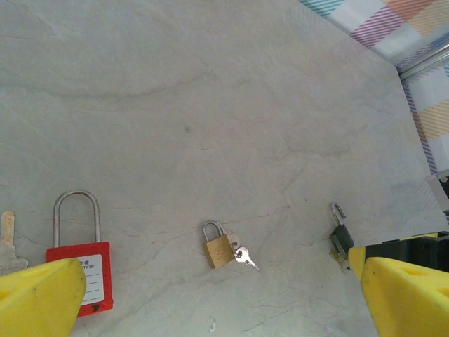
**Question:** Please estimate the fingertips' distance from the red padlock seen at (94, 256). (Unit: millimetres)
**Answer:** 130

**Question:** How far should the end effector advance along its axis to be level with the small brass padlock seen at (219, 250)? (Unit: millimetres)
**Answer:** 127

**Question:** Along the gripper's pointing direction, how far is the fingertip plane from the small key seen at (242, 254)? (Unit: millimetres)
**Answer:** 141

**Question:** right shift needed to reach the small key seen at (242, 254)?
**Answer:** Yes.

